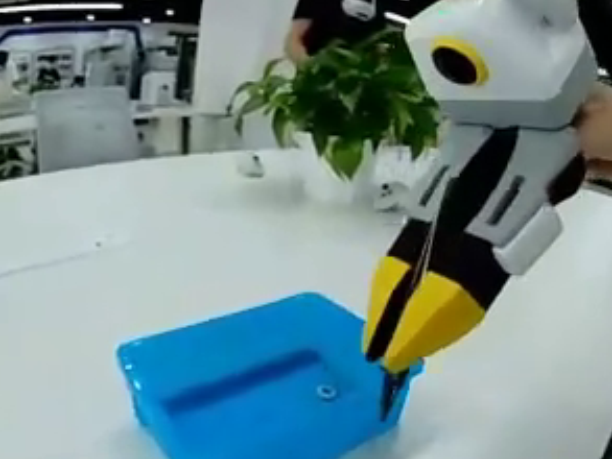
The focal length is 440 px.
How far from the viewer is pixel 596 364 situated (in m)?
0.35

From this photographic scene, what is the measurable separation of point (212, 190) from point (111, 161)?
106.6 cm

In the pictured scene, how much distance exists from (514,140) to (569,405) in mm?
245

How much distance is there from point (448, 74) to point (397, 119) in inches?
21.76

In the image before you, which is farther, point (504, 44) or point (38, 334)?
point (38, 334)

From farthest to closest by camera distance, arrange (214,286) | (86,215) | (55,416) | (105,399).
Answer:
(86,215), (214,286), (105,399), (55,416)

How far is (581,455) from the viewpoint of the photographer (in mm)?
240

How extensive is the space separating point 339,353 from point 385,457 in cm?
9.9

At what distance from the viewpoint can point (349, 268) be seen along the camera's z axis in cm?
54.0

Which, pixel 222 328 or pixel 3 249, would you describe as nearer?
pixel 222 328

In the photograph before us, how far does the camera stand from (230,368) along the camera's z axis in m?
0.31

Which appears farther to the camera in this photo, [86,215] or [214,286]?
[86,215]

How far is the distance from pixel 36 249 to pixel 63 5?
516.7 cm

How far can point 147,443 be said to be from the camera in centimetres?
24.4

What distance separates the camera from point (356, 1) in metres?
1.55

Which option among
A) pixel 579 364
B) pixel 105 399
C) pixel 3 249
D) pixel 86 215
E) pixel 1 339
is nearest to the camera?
pixel 105 399

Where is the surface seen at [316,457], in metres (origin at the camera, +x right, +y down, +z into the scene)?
(0.005, 0.132, 0.230)

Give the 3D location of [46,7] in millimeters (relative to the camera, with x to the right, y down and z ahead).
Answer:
(-3062, -2663, 4052)

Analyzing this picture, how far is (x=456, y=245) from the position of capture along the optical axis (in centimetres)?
17.8

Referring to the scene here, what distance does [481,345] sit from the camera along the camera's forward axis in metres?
0.38

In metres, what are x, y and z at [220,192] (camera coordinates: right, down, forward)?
(-0.164, -0.071, 0.831)

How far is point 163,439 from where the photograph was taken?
20.3cm

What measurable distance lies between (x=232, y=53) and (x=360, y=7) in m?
1.79
